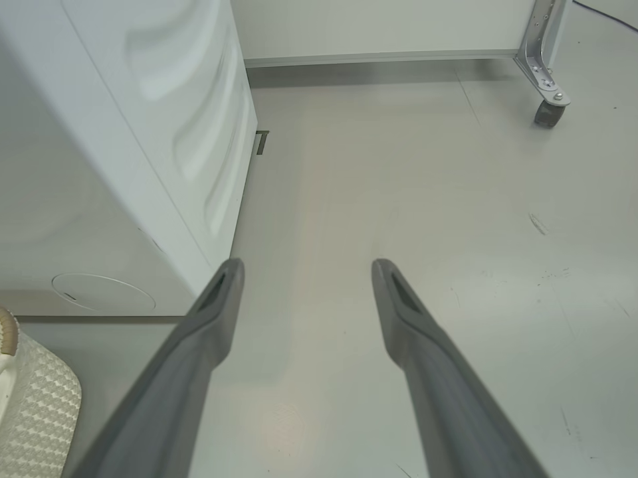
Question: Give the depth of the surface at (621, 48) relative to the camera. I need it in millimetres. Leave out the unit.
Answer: 808

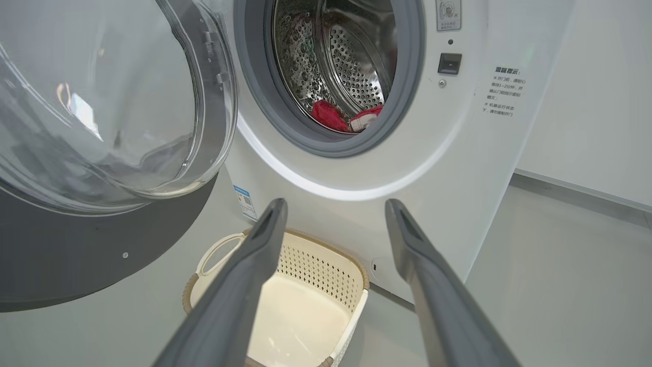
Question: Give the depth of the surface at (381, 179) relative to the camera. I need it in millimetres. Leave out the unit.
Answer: 383

